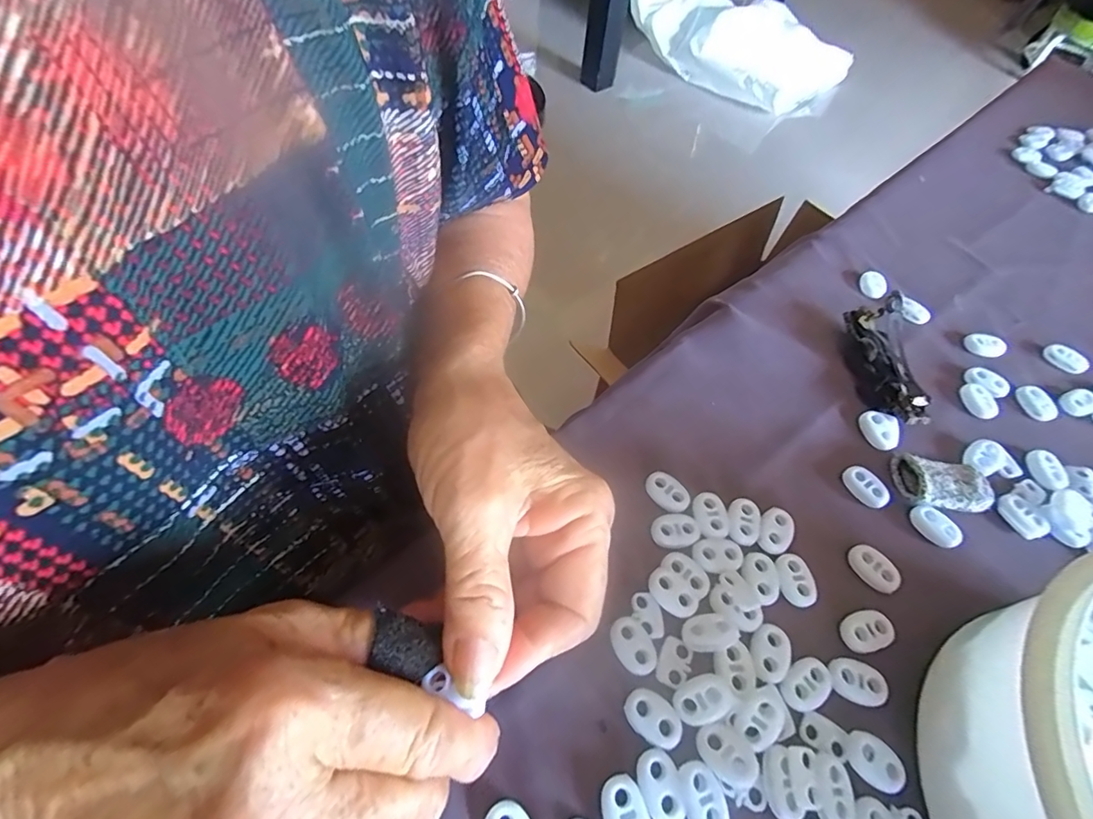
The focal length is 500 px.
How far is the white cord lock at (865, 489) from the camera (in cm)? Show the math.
Opposite edges: (847, 468), (885, 506)
Physical size ~ 2.7 cm
Apparent size = sqrt((885 - 847)**2 + (506 - 468)**2) = 54 px
Depth = focal length * physical size / apparent size = 500 * 2.7 / 54 = 25.0 cm
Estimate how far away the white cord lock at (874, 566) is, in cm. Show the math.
Opposite edges: (852, 546), (896, 590)
Physical size ~ 2.8 cm
Apparent size = sqrt((896 - 852)**2 + (590 - 546)**2) = 62 px
Depth = focal length * physical size / apparent size = 500 * 2.8 / 62 = 22.6 cm
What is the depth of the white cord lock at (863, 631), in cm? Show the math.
Opposite edges: (839, 631), (895, 631)
Physical size ~ 2.4 cm
Apparent size = 895 - 839 = 56 px
Depth = focal length * physical size / apparent size = 500 * 2.4 / 56 = 21.4 cm
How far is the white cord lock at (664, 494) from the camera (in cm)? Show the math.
Opposite edges: (649, 474), (685, 510)
Physical size ~ 2.4 cm
Apparent size = sqrt((685 - 649)**2 + (510 - 474)**2) = 51 px
Depth = focal length * physical size / apparent size = 500 * 2.4 / 51 = 23.5 cm
